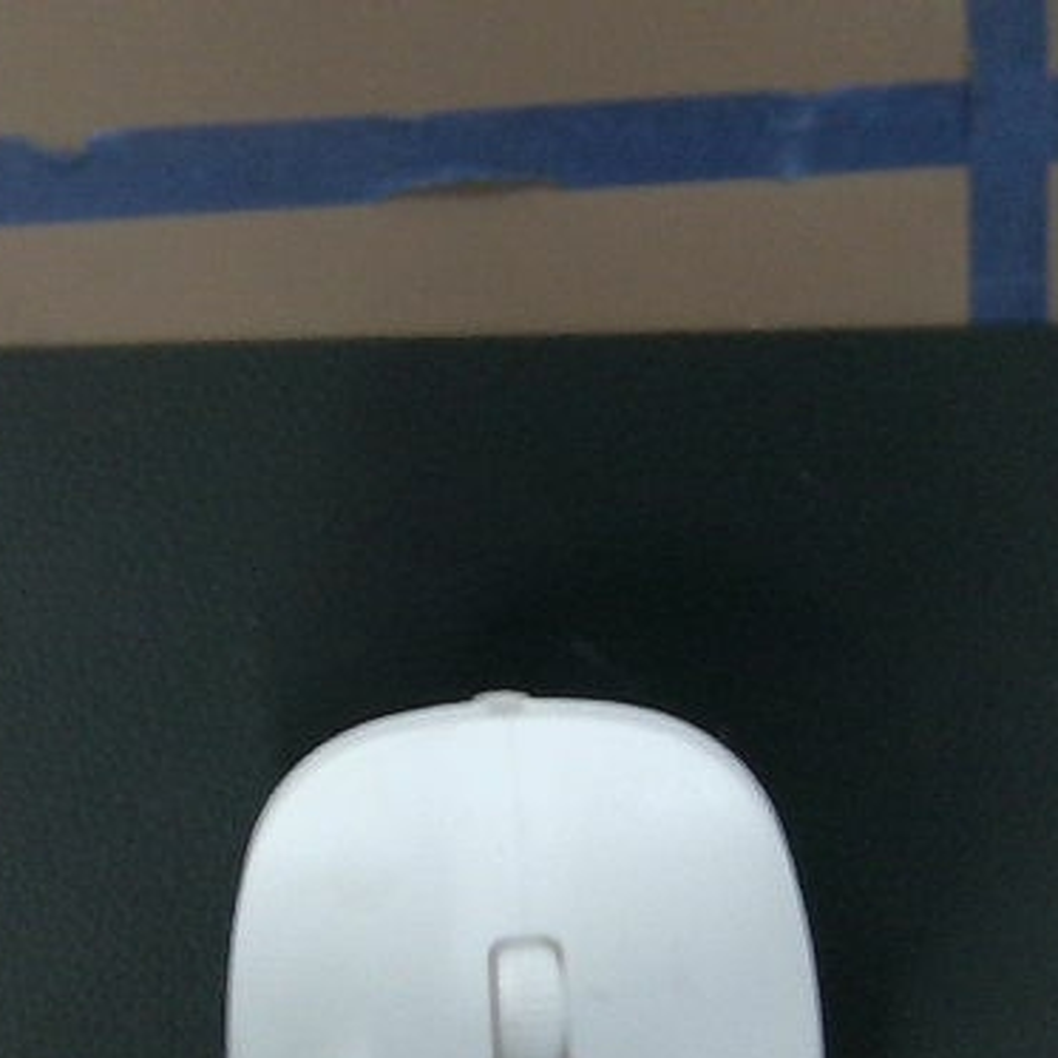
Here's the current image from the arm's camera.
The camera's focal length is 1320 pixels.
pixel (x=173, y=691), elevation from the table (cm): 0.0
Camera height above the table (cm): 16.2
